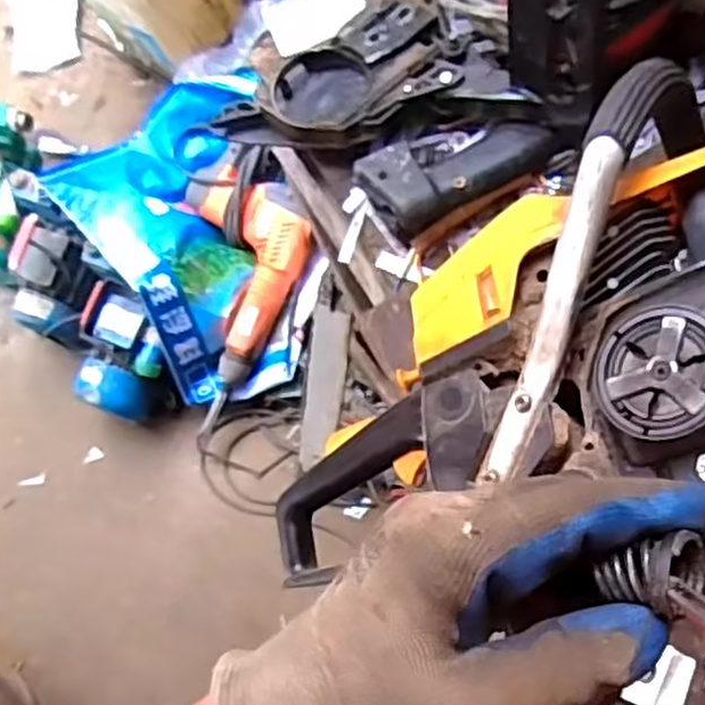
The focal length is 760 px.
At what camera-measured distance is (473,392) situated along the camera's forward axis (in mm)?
443

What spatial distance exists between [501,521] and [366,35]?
1.817 ft

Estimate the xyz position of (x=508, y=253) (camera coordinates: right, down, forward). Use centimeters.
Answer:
(9.3, -5.2, 45.5)

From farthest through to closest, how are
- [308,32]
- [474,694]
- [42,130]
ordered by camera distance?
1. [42,130]
2. [308,32]
3. [474,694]

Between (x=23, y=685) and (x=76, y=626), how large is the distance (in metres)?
0.145

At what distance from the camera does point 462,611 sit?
7.83 inches

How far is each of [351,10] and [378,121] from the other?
0.134 metres

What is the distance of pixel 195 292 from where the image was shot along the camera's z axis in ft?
4.513

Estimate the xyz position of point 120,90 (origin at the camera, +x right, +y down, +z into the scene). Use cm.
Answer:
(-45.5, -49.8, 177.2)

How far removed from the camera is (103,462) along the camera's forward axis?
1499mm

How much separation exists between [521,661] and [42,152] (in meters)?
1.675

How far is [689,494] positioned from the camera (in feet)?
0.676

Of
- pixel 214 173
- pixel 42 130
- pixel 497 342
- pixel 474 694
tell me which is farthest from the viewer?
pixel 42 130

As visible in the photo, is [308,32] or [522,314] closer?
[522,314]

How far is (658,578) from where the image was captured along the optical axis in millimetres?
194

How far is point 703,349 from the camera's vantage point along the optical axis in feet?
1.258

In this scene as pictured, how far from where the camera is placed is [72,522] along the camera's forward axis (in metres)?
1.481

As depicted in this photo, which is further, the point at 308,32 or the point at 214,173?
the point at 214,173

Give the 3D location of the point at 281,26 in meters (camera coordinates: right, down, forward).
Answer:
(-0.052, -0.258, 0.726)

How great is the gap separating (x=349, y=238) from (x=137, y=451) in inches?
37.82

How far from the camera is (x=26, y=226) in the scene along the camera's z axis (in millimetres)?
1451

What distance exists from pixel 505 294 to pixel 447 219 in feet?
0.689
